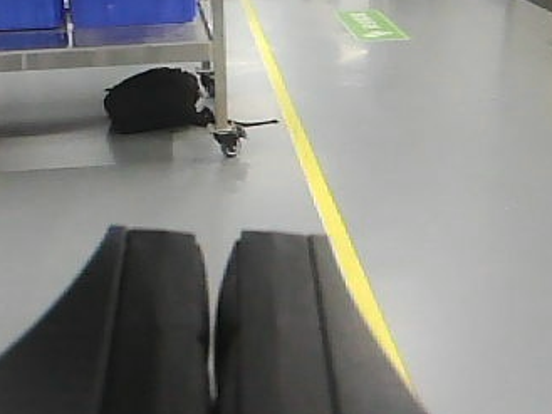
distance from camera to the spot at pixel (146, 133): 2.7m
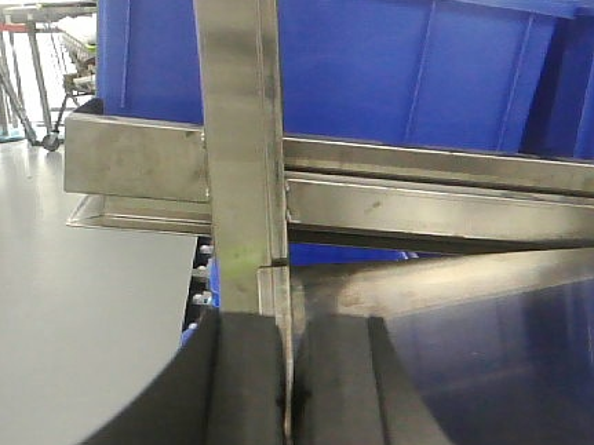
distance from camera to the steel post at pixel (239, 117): 0.5m
